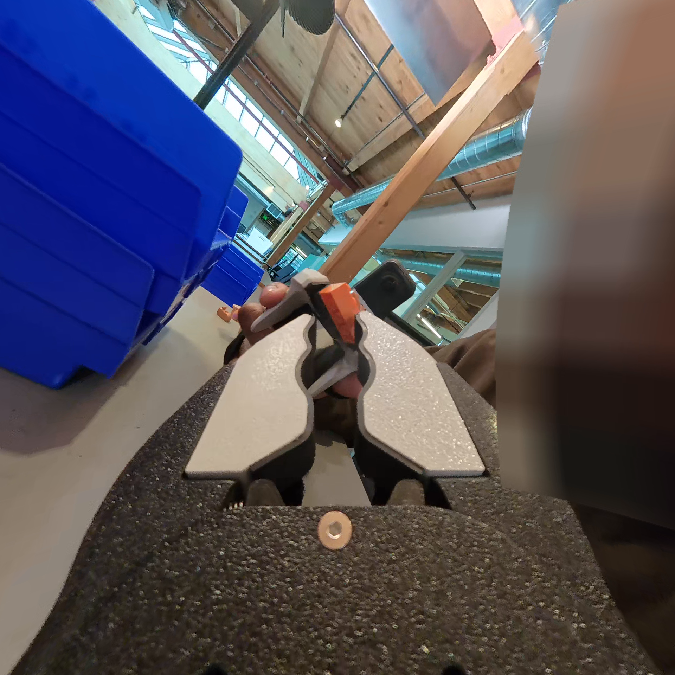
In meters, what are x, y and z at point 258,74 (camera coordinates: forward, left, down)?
(4.994, 1.392, -4.646)

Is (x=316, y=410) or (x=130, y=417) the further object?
(x=316, y=410)

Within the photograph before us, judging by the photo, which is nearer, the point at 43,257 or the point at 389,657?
the point at 389,657

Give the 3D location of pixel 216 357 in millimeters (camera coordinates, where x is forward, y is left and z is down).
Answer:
(361, 155, 26)

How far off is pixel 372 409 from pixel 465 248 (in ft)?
11.554

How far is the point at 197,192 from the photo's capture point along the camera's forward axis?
14.8 centimetres

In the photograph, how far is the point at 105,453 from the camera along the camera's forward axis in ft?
0.532

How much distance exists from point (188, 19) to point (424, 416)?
270.94 inches

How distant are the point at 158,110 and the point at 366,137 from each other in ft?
18.459

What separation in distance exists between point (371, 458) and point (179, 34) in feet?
23.783

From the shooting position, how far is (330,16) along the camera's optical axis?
1.196 metres

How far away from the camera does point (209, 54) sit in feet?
15.331

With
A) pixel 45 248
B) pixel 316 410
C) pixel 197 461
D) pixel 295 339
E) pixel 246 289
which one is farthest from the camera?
pixel 246 289

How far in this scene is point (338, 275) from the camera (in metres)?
1.791

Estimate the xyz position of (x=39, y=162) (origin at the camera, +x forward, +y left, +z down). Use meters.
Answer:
(0.131, 0.138, -0.081)

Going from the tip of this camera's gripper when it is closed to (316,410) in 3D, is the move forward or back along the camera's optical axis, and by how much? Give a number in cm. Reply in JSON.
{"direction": "forward", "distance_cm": 22.4}

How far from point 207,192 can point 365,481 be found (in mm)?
417

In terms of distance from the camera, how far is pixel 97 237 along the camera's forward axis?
0.143 meters

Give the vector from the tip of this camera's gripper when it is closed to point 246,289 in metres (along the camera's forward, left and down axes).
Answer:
(0.642, 0.252, -0.123)

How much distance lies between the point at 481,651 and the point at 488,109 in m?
2.351

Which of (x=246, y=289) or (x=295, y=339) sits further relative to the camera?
(x=246, y=289)

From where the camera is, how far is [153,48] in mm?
4726

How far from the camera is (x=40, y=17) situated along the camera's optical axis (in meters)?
0.115

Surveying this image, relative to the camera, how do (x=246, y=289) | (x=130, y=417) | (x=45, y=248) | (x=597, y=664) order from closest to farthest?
(x=597, y=664), (x=45, y=248), (x=130, y=417), (x=246, y=289)

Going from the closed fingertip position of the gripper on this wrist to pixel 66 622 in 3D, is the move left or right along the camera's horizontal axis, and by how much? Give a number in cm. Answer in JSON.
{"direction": "left", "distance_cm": 4.0}

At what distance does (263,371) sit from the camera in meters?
0.091

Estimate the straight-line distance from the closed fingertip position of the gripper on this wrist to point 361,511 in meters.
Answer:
0.101
